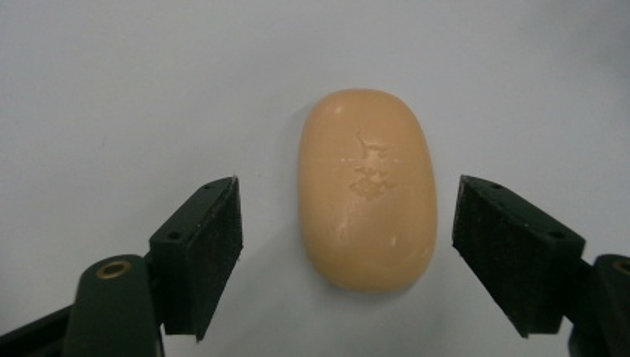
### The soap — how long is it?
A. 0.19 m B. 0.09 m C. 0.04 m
B. 0.09 m

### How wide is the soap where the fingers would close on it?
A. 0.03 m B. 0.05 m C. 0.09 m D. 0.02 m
B. 0.05 m

